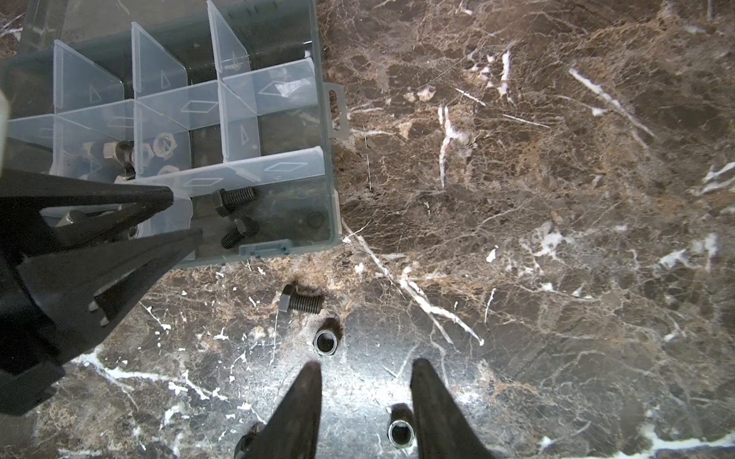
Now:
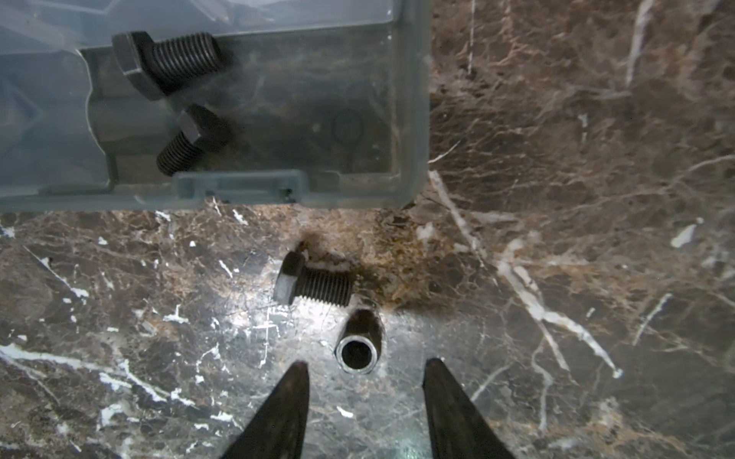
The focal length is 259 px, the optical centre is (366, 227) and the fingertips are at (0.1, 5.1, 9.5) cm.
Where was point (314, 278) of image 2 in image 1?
[300, 297]
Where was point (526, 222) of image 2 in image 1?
[410, 257]
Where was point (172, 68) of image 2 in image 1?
[234, 202]
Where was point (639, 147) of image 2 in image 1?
[456, 214]
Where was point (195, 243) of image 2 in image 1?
[236, 288]
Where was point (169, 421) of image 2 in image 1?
[209, 415]
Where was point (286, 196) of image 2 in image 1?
[284, 251]
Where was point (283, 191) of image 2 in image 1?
[282, 248]
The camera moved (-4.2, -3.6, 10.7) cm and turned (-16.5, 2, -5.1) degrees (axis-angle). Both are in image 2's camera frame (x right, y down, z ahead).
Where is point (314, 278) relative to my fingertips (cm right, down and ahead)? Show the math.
Same point in image 1: (300, 297)
Lens distortion: small, but non-square pixels can throw off triangulation
Depth ≈ 12.0 cm
Right of the camera ≈ -2.4 cm
Down from the camera ≈ 2.2 cm
Offset = (right, down, depth) − fingertips = (-2.4, 2.2, 12.0) − (0.1, 5.1, 9.5) = (-2.5, -2.9, 2.5) cm
If I closed now, would that point be between the fingertips? no
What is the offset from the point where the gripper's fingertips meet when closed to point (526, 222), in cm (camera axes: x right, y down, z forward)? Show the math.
Same point in image 1: (410, 257)
Lens distortion: small
Corrected for the turn = (410, 257) rotated by (16.5, -2, 5.1) degrees = (401, 185)
Shift in x = 401 − 526 = -125 px
Pixels from centre = 401 − 366 = 35 px
Depth = (focal length × move right − pixels from centre × move ahead) / shift = (259 × (-4.2) − 35 × 10.7) / (-125) = (-1087.8 − 374.5) / (-125) = -1462.3 / (-125) = 11.7 cm
Right of the camera = (x − centre x) × depth / focal length = (526 − 366) × 11.7 / 259 = 7.2 cm
Down from the camera = (y − centre y) × depth / focal length = (222 − 227) × 11.7 / 259 = -0.2 cm
Offset = (right, down, depth) − fingertips = (7.2, -0.2, 11.7) − (0.1, 5.1, 9.5) = (7.1, -5.3, 2.2) cm
If I closed now, would that point be between the fingertips? no
